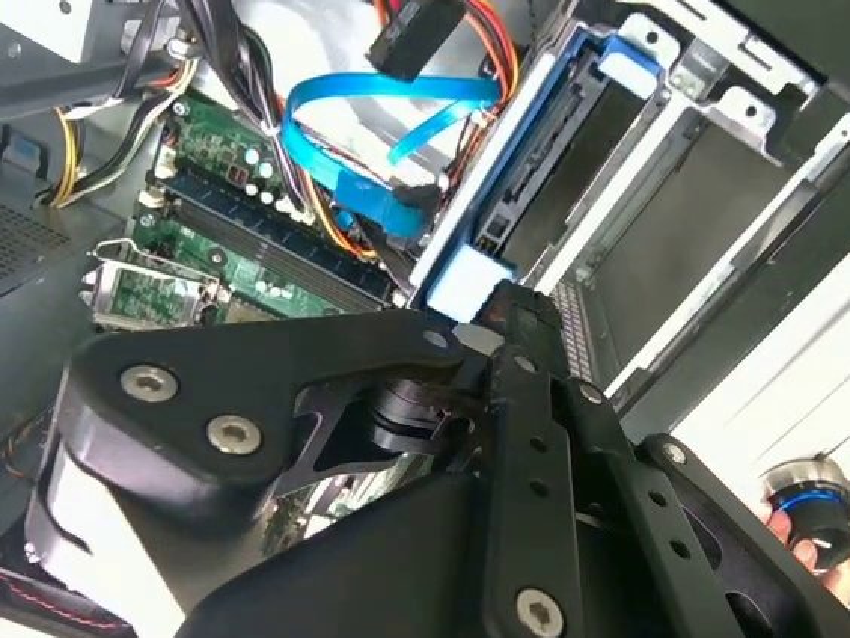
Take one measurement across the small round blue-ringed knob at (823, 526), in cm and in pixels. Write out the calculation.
Physical size ≈ 7.5 cm
Edge pixels: (794, 460), (840, 563)
Apparent size = √((840 − 794)² + (563 − 460)²) = 113 px
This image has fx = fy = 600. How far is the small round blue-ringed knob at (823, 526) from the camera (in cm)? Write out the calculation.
Depth = focal length × physical size / apparent size = 600 × 7.5 / 113 = 39.8 cm
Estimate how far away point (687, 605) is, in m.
0.074
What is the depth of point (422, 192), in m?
0.149
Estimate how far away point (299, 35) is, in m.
0.310
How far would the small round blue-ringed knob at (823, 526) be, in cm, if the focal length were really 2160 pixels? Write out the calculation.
Depth = focal length × physical size / apparent size = 2160 × 7.5 / 113 = 143.4 cm
